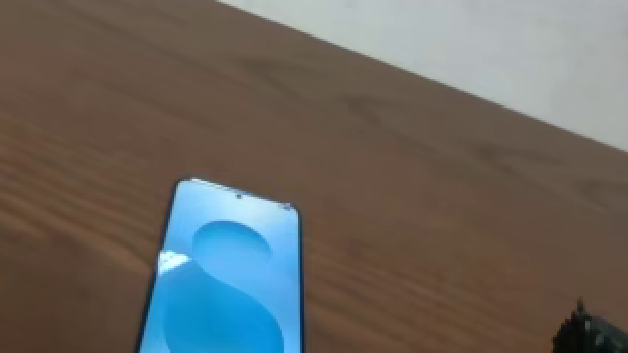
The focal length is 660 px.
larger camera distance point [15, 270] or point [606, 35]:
point [606, 35]
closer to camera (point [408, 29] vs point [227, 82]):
point [227, 82]
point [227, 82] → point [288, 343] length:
24.0cm
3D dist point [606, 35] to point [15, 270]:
52.8cm
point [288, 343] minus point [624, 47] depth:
-29.6cm
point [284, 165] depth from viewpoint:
43.3cm
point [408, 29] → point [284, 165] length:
23.9cm
